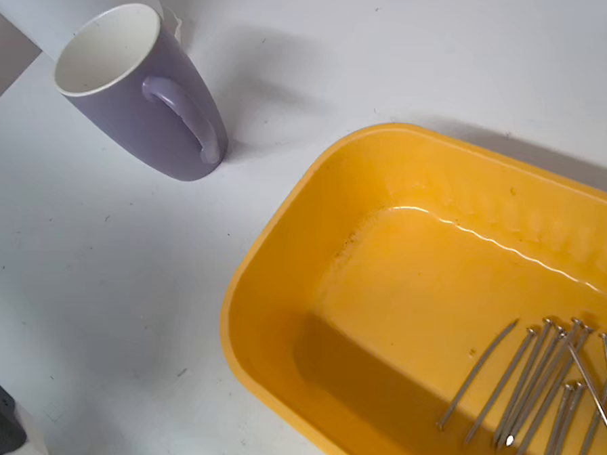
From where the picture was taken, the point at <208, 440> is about 290mm away.
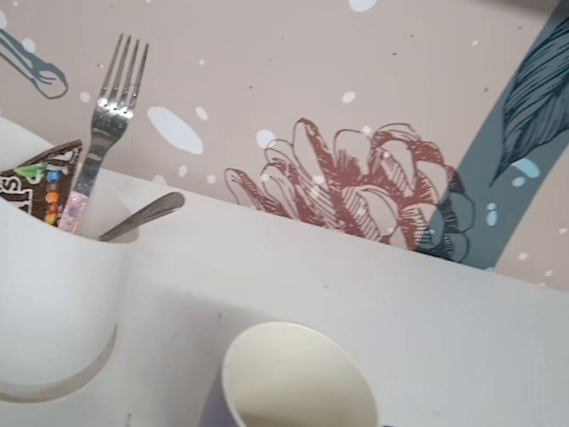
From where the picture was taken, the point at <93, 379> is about 317mm away.
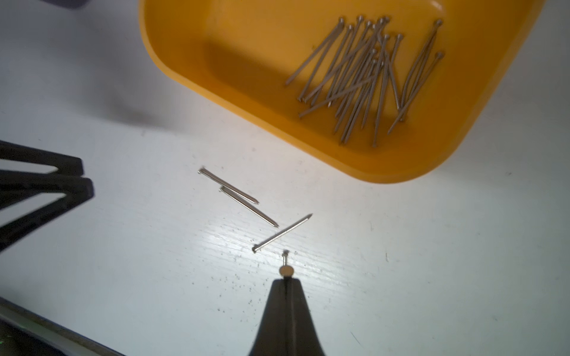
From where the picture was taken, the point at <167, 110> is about 223mm away.
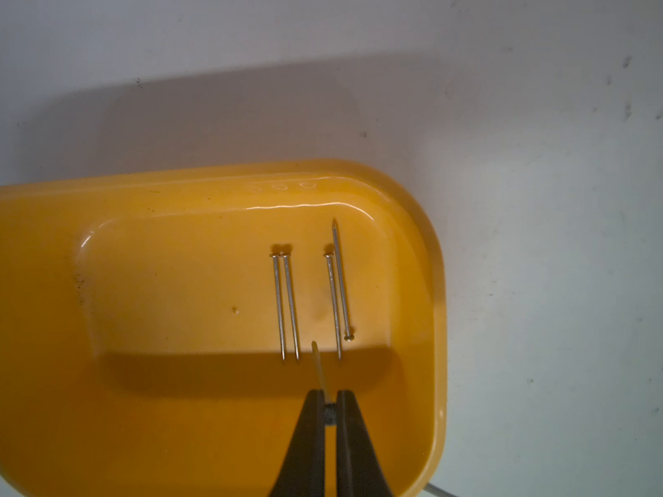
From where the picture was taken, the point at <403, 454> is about 151mm away.
